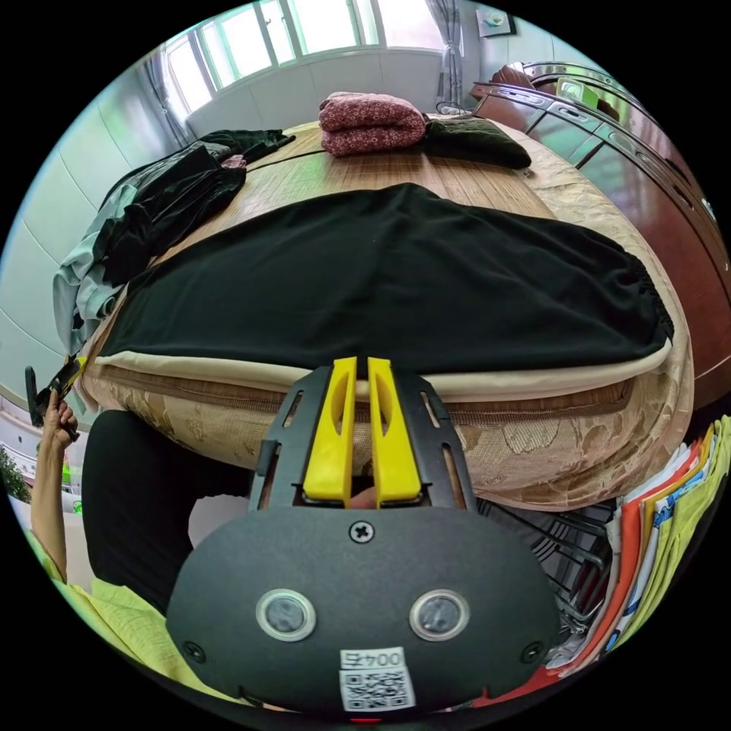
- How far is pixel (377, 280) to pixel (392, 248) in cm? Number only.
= 4.8
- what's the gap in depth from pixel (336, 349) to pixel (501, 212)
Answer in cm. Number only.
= 4.0
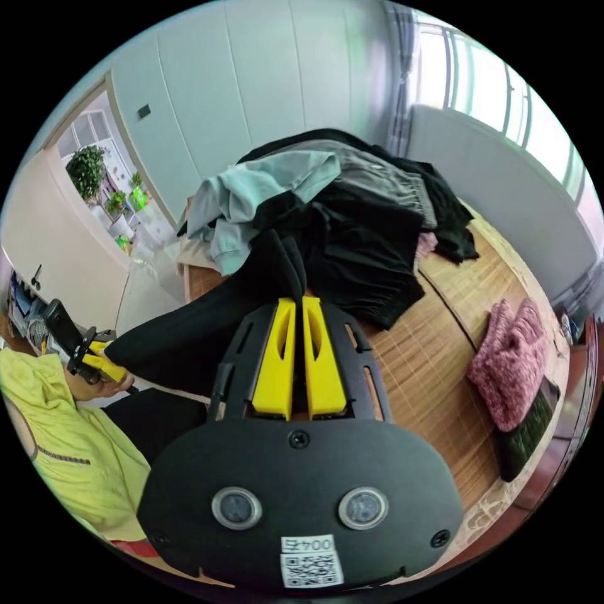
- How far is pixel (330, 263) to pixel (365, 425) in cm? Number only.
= 39.3
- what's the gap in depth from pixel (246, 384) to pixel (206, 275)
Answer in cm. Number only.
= 43.4
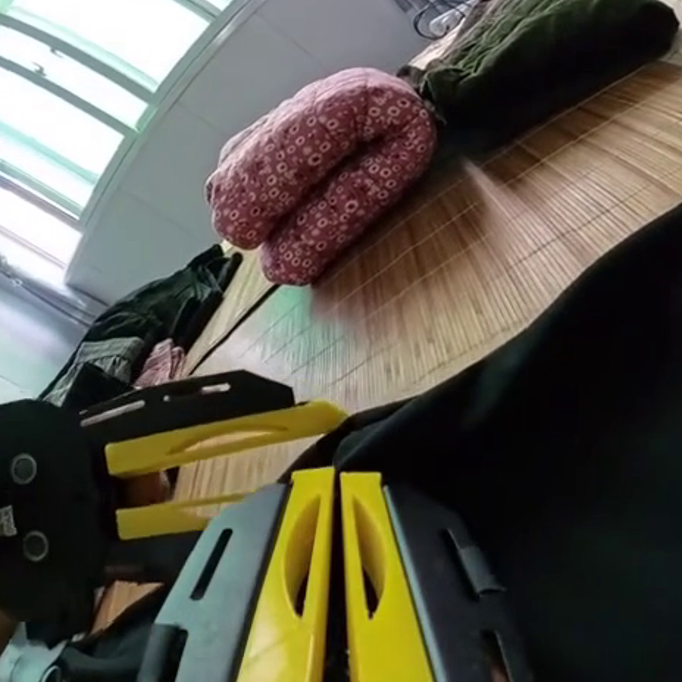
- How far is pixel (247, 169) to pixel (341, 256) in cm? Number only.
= 13.0
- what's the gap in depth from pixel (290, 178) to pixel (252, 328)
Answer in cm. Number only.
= 14.8
